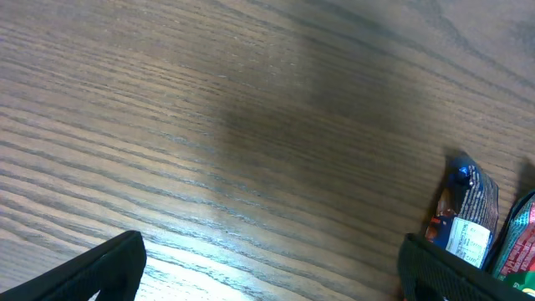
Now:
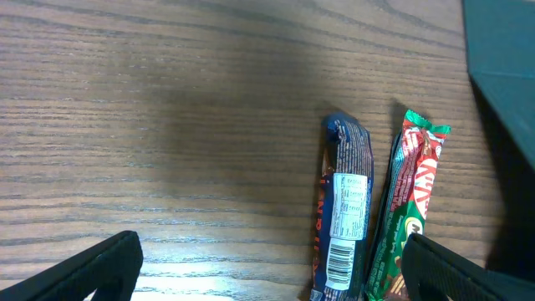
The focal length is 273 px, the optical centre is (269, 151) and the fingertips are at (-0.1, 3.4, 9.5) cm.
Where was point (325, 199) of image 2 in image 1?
[436, 239]
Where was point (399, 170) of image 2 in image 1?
[519, 235]
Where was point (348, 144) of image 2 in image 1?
[479, 192]
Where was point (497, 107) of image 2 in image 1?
out of view
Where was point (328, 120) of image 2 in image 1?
[460, 163]
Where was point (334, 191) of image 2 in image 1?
[451, 235]
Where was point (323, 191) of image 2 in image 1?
[436, 231]
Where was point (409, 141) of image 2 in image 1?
out of view
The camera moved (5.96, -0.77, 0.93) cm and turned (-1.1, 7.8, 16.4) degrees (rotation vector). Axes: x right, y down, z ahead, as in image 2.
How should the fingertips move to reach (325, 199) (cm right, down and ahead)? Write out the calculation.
In image 1: (436, 239)
Lens distortion: small
With the camera's turn undone = (436, 239) rotated by (1.1, -7.8, -16.4) degrees = (404, 185)
Disparity in x = 404 - 325 = 79 px
Pixels from centre = 404 - 269 = 135 px
Depth = (focal length · move right - pixels from centre · move ahead) / disparity = (273 · 5.96 - 135 · 0.93) / 79 = (1627.08 - 125.55) / 79 = 1501.53 / 79 = 19.0 cm
Right of the camera = (x - centre x) · depth / focal length = (325 - 269) · 19.0 / 273 = 3.9 cm
Down from the camera = (y - centre y) · depth / focal length = (199 - 151) · 19.0 / 273 = 3.3 cm
From the fingertips = (right, down, depth) - fingertips = (3.9, 3.3, 19.0) - (-0.1, 3.4, 9.5) = (4.0, -0.1, 9.5) cm
Between the fingers? no
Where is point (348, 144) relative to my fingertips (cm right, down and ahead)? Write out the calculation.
In image 1: (479, 192)
Lens distortion: small
With the camera's turn undone = (479, 192) rotated by (1.1, -7.8, -16.4) degrees = (427, 133)
Disparity in x = 427 - 348 = 79 px
Pixels from centre = 427 - 269 = 158 px
Depth = (focal length · move right - pixels from centre · move ahead) / disparity = (273 · 5.96 - 158 · 0.93) / 79 = (1627.08 - 146.94) / 79 = 1480.14 / 79 = 18.7 cm
Right of the camera = (x - centre x) · depth / focal length = (348 - 269) · 18.7 / 273 = 5.4 cm
Down from the camera = (y - centre y) · depth / focal length = (144 - 151) · 18.7 / 273 = -0.5 cm
From the fingertips = (right, down, depth) - fingertips = (5.4, -0.5, 18.7) - (-0.1, 3.4, 9.5) = (5.5, -3.9, 9.2) cm
Between the fingers? no
